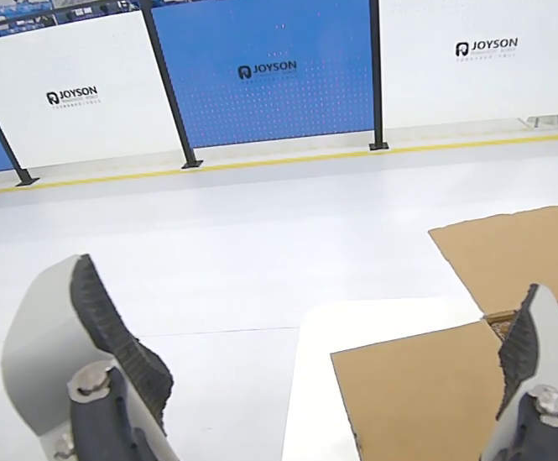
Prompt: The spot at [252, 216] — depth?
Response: about 7.8 ft

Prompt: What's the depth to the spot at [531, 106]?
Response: about 8.8 ft

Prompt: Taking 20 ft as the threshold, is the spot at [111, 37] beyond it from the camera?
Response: no

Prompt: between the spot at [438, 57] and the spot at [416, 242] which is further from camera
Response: the spot at [438, 57]

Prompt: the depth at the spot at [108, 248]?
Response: about 7.5 ft

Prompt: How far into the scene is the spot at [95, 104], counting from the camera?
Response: about 10.2 ft

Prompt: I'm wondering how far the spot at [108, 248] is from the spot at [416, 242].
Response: about 5.4 ft

